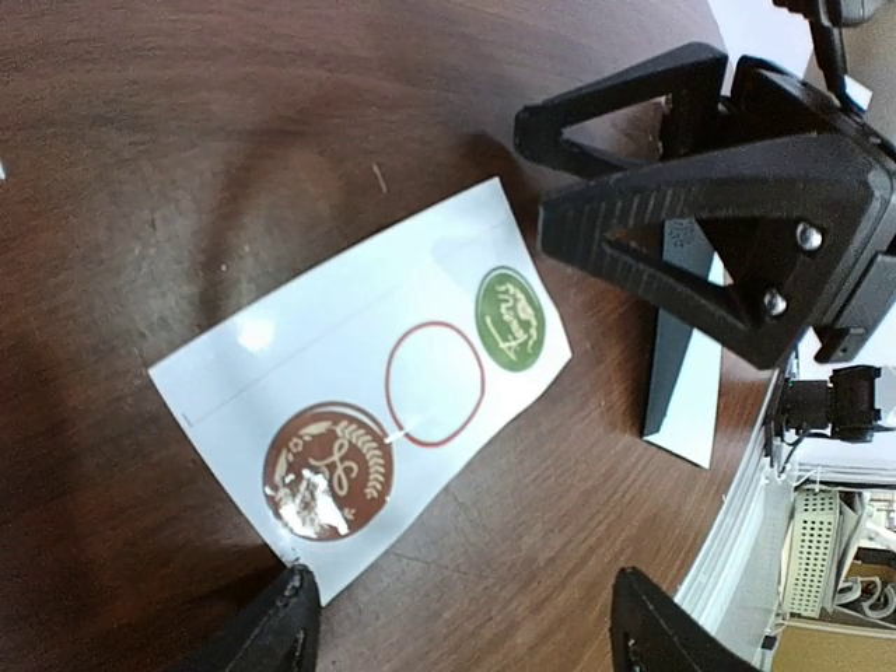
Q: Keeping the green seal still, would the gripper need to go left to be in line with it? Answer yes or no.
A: No
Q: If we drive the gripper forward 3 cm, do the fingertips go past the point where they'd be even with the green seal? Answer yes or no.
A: No
